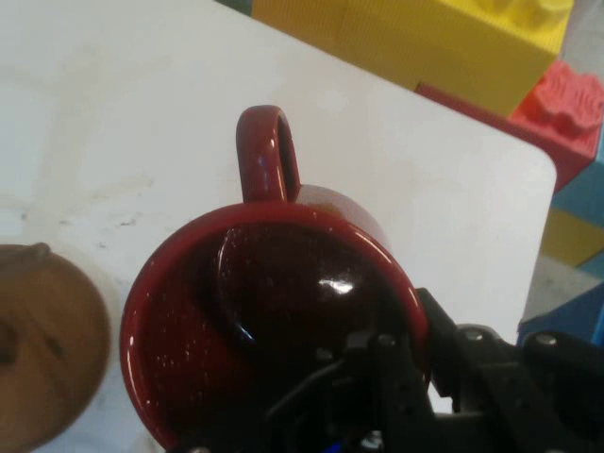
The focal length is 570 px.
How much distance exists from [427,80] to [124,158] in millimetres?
571

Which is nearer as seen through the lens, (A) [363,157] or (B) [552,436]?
(B) [552,436]

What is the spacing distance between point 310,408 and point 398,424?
0.031 meters

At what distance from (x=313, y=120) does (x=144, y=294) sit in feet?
1.309

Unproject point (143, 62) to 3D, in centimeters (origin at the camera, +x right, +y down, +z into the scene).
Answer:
(-14.7, -15.1, 53.2)

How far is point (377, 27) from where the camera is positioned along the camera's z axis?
0.855 metres

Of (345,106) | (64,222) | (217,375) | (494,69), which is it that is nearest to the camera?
(217,375)

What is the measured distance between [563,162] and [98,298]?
31.22 inches

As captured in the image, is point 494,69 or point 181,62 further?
point 494,69

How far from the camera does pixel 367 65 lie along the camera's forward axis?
3.034ft

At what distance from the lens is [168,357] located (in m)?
0.184

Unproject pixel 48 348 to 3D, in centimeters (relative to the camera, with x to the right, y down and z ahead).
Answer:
(-17.6, 8.5, 39.8)

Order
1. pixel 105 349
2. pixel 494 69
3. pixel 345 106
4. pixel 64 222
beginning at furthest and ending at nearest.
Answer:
1. pixel 494 69
2. pixel 345 106
3. pixel 64 222
4. pixel 105 349

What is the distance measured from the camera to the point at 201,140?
507 millimetres

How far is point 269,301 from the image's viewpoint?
0.214 meters

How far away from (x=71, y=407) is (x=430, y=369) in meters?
0.308

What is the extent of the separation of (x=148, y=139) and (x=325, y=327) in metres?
0.338

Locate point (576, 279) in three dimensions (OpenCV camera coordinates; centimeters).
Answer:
(60.8, 12.1, 128.2)

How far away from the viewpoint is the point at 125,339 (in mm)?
164

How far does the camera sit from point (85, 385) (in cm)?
39.4

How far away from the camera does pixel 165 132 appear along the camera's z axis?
19.82 inches

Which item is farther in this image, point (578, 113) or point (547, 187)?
point (578, 113)

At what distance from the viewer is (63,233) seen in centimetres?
44.7
